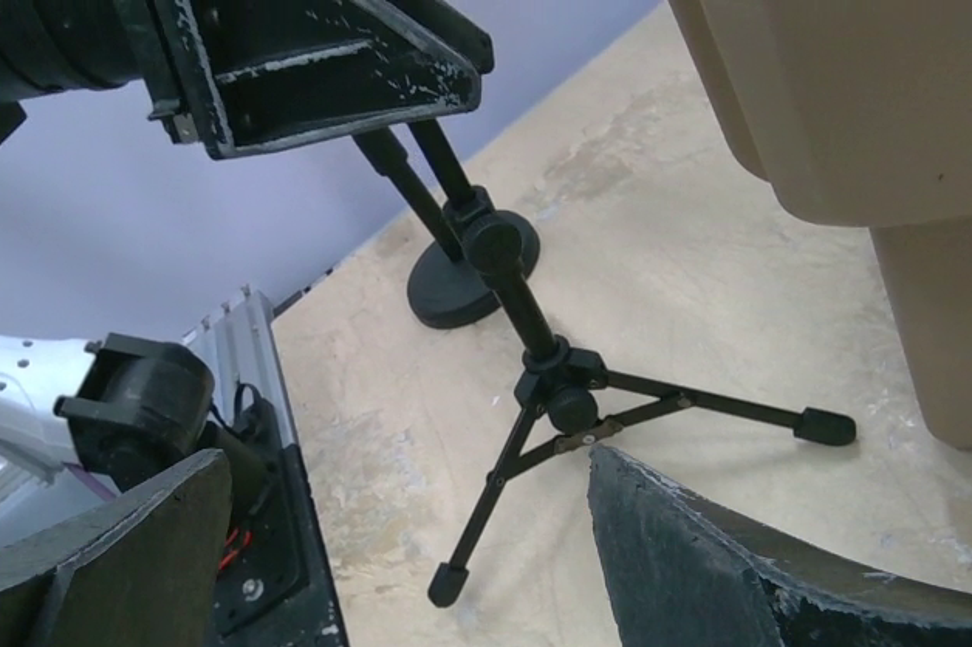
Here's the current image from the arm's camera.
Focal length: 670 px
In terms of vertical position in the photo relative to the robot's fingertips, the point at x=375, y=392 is further up.
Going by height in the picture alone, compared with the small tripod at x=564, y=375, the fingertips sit lower.
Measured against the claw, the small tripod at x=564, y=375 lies right.
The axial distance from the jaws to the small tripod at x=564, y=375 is 131 millimeters.
